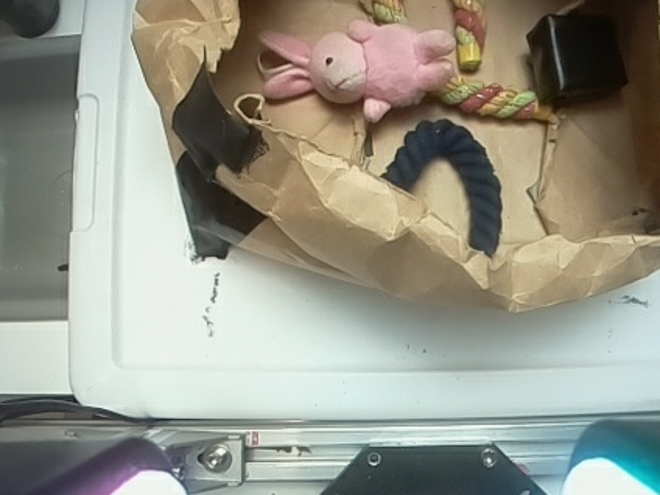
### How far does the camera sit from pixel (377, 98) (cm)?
27 cm

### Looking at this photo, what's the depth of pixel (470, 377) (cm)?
27 cm

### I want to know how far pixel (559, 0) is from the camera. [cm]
30 cm

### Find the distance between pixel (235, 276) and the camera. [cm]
29 cm

